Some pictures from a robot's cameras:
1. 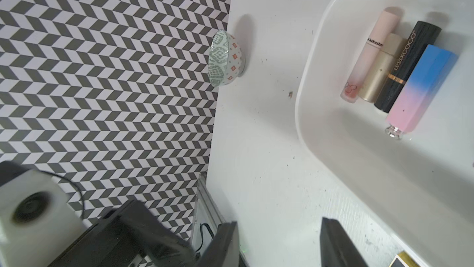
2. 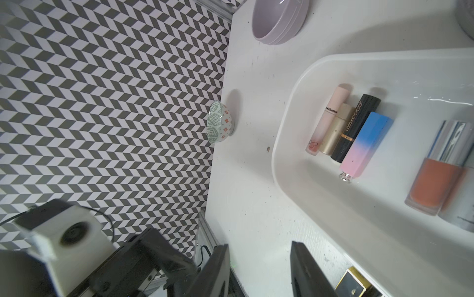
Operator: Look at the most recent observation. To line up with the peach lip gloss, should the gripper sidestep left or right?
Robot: right
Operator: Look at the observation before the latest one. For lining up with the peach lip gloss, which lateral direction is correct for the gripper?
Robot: right
